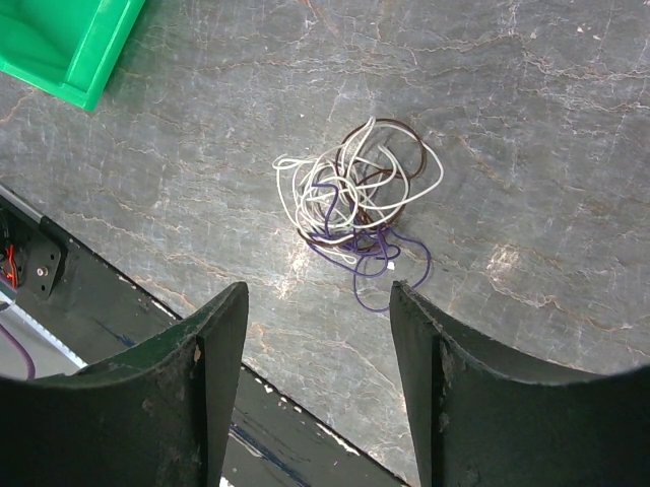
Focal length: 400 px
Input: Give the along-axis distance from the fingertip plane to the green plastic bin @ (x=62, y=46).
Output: 32 cm in the pointing direction.
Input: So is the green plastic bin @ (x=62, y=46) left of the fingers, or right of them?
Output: Confirmed: left.
